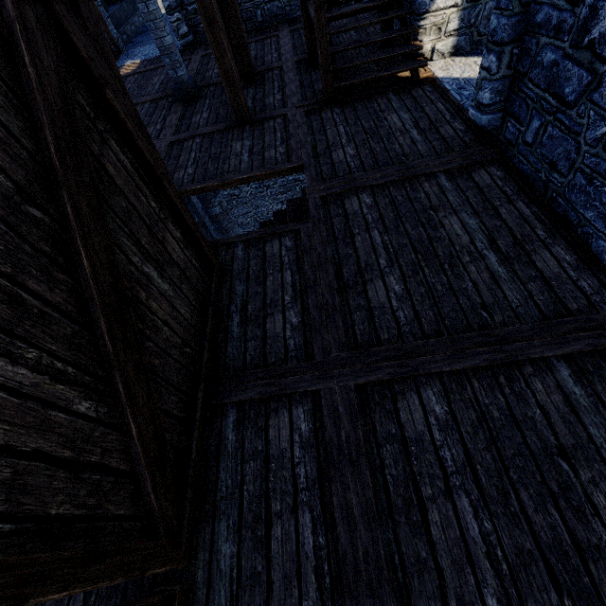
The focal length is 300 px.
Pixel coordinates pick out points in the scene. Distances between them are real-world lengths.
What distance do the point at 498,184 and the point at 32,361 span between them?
5114 mm

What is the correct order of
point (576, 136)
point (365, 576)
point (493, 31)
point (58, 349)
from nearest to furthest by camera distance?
point (58, 349) < point (365, 576) < point (576, 136) < point (493, 31)

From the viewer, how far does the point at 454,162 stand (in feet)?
14.7

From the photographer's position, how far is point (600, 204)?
303 centimetres

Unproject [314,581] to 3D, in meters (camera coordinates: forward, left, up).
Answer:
(2.14, -0.08, -1.97)

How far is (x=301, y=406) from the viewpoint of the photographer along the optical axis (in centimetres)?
286

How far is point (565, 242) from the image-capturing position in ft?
11.1

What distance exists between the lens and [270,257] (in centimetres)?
411

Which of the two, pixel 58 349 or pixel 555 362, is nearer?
pixel 58 349

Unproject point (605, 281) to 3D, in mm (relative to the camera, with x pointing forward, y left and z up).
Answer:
(3027, -3023, 213)

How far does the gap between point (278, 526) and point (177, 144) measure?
7.25m

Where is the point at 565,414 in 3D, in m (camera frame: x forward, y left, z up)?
(2.43, -2.11, -0.89)

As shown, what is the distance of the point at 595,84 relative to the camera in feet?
9.46

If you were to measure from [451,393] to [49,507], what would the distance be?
2801mm

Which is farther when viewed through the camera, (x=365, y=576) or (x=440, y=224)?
(x=440, y=224)

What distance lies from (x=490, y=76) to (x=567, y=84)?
1166mm

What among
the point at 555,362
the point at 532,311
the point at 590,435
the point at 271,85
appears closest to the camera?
the point at 590,435

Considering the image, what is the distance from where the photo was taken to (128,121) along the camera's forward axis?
2424mm

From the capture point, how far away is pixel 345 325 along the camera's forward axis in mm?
3295

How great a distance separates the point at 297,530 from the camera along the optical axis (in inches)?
92.0

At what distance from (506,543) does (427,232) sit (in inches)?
122

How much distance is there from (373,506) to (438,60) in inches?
329

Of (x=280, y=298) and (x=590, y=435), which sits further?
(x=280, y=298)
